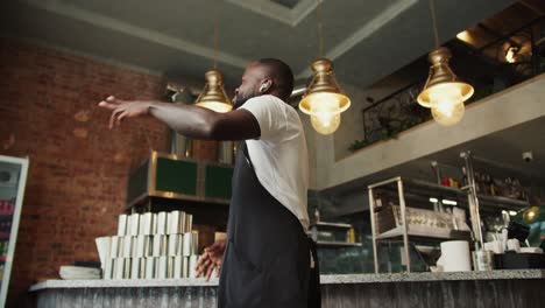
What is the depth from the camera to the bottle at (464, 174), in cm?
550.2
